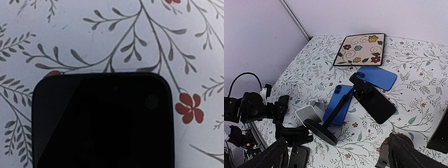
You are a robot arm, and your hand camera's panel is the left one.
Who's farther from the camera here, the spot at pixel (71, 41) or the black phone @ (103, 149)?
the spot at pixel (71, 41)
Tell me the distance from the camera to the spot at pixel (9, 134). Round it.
10 cm
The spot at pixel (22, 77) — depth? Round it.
11 cm
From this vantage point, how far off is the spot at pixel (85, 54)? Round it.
11 cm
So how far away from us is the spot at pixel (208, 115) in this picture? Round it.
10 cm
